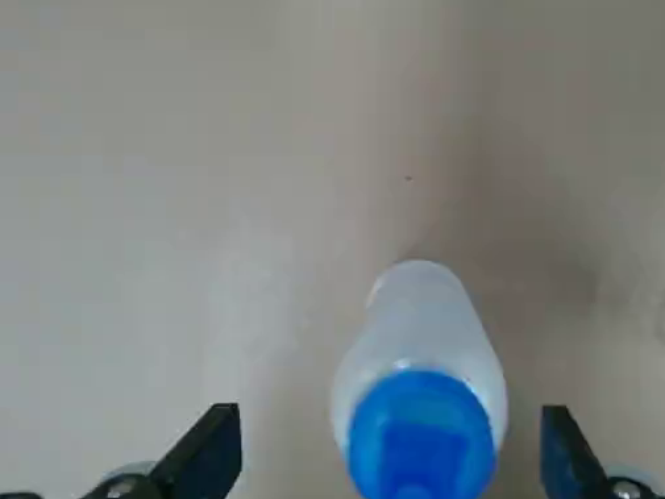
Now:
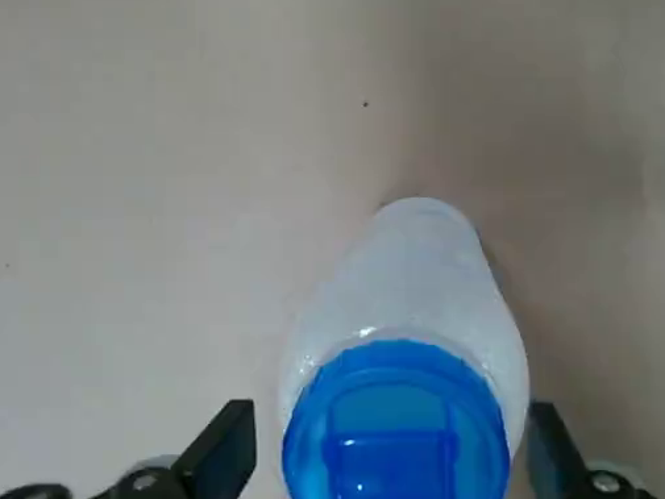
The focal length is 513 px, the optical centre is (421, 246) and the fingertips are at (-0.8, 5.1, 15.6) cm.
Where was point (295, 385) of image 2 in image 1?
[356, 391]
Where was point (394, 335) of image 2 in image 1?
[426, 367]
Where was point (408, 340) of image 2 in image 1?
[435, 372]
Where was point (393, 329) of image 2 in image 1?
[424, 363]
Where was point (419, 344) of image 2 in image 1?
[442, 375]
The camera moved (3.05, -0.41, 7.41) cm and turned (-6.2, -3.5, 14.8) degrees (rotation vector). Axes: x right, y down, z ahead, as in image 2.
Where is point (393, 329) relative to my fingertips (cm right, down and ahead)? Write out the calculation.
In image 1: (424, 363)
Lens distortion: small
With the camera's turn undone = (424, 363) rotated by (6.2, 3.5, -14.8) degrees = (477, 298)
Shift in x = 477 - 393 = 84 px
Pixels from centre = 477 - 421 = 56 px
Depth = (focal length * move right - pixels from centre * move ahead) / shift = (513 * 3.05 - 56 * 7.41) / 84 = (1564.65 - 414.96) / 84 = 1149.69 / 84 = 13.7 cm
Right of the camera = (x - centre x) * depth / focal length = (393 - 421) * 13.7 / 513 = -0.7 cm
Down from the camera = (y - centre y) * depth / focal length = (329 - 246) * 13.7 / 513 = 2.2 cm
From the fingertips = (right, down, depth) - fingertips = (-0.7, 2.2, 13.7) - (-0.8, 5.1, 15.6) = (0.1, -2.9, -1.9) cm
Between the fingers? no
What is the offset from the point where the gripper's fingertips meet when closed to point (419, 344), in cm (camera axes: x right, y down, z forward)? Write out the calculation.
In image 1: (442, 375)
Lens distortion: small
With the camera's turn undone = (442, 375) rotated by (6.2, 3.5, -14.8) degrees = (497, 305)
Shift in x = 497 - 419 = 78 px
Pixels from centre = 497 - 421 = 76 px
Depth = (focal length * move right - pixels from centre * move ahead) / shift = (513 * 3.05 - 76 * 7.41) / 78 = (1564.65 - 563.16) / 78 = 1001.49 / 78 = 12.8 cm
Right of the camera = (x - centre x) * depth / focal length = (419 - 421) * 12.8 / 513 = 0.0 cm
Down from the camera = (y - centre y) * depth / focal length = (344 - 246) * 12.8 / 513 = 2.4 cm
From the fingertips = (right, down, depth) - fingertips = (0.0, 2.4, 12.8) - (-0.8, 5.1, 15.6) = (0.8, -2.7, -2.8) cm
Between the fingers? no
